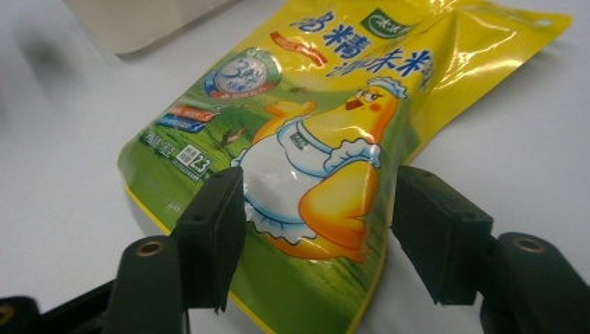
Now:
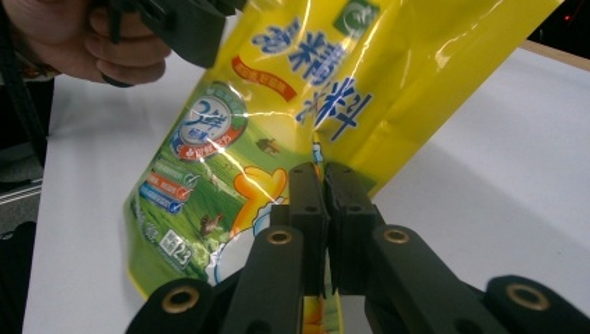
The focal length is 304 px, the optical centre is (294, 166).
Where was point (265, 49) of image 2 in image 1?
moved
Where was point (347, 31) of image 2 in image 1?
moved
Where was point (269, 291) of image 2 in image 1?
on the gripper
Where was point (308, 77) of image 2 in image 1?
moved
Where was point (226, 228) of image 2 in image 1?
moved
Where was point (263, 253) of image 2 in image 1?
on the gripper
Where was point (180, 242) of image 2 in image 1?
moved
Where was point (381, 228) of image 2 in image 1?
on the gripper
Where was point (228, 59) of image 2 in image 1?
moved
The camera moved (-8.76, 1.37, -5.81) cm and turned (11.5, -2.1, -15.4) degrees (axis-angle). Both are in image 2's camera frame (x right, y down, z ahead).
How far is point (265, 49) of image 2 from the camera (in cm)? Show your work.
Same point in image 1: it moved, so can't triangulate
Depth ≈ 13.8 cm
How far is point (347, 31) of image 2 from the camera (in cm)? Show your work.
Same point in image 1: it moved, so can't triangulate
Depth ≈ 12.3 cm
